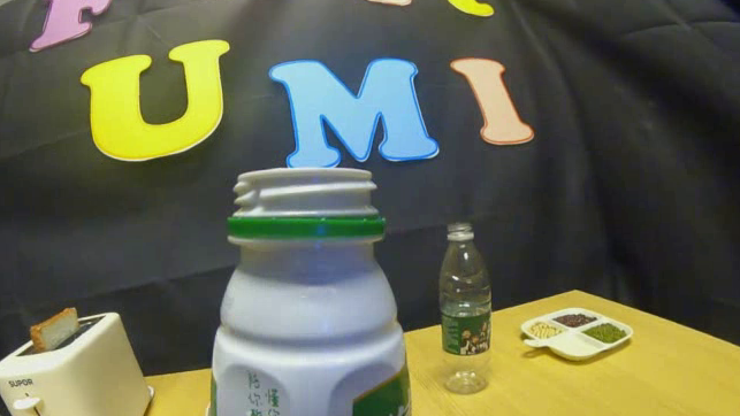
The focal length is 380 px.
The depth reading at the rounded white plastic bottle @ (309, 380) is 6.8 centimeters.
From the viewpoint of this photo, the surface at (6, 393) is 18.1 centimeters away.
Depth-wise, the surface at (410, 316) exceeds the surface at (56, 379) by 51.9 centimeters.
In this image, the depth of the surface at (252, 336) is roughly 7.3 centimeters.
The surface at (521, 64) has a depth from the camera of 102.0 centimeters.
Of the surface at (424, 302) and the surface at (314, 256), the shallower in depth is the surface at (314, 256).
